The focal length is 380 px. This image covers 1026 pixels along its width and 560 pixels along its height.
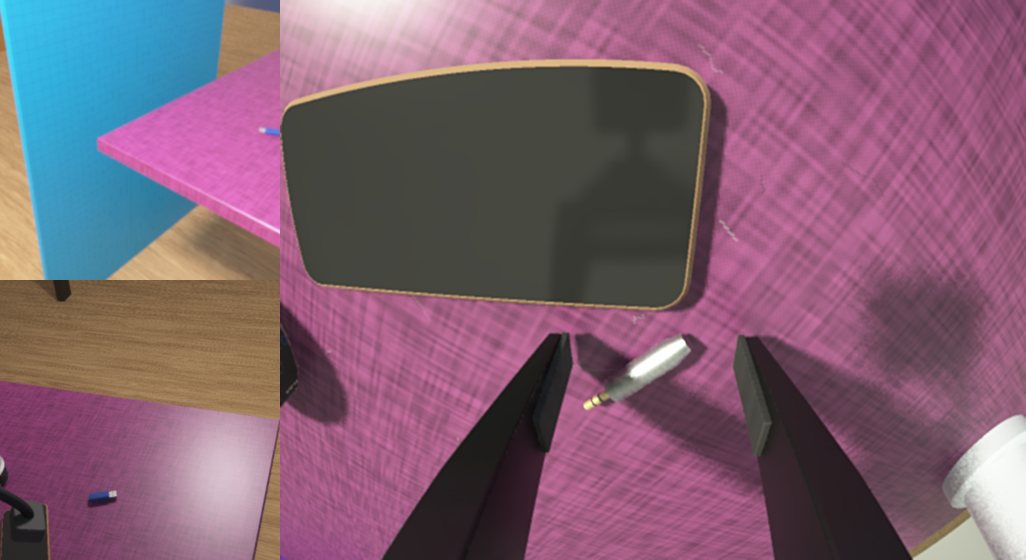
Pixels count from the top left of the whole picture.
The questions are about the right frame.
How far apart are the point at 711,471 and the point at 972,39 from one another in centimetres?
21.5

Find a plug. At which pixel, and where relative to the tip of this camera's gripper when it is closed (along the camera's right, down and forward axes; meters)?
(643, 370), offset (-0.003, 0.007, 0.001)

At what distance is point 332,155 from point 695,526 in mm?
251

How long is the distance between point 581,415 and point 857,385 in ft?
0.390

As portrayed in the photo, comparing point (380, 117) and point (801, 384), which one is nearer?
point (380, 117)

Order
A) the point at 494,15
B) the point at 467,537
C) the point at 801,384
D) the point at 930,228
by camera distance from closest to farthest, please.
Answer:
the point at 467,537, the point at 494,15, the point at 930,228, the point at 801,384

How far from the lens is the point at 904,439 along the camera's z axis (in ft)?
0.556

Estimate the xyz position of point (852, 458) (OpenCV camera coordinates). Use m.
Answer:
(0.108, 0.096, 0.172)

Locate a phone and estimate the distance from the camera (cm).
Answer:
(504, 182), 9.7 cm

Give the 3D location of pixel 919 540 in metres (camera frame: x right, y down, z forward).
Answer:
(0.279, 0.273, 0.265)

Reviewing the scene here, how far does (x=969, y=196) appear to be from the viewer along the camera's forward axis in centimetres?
10.9

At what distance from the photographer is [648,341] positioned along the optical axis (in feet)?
0.430

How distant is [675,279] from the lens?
0.367 feet

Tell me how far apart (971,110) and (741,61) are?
91 millimetres

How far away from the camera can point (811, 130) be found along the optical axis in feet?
0.330

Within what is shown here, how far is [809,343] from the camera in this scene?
0.442 feet

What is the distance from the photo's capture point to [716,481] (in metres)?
0.171

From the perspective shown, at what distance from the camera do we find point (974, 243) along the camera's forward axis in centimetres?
11.8

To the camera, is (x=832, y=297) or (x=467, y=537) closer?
(x=467, y=537)
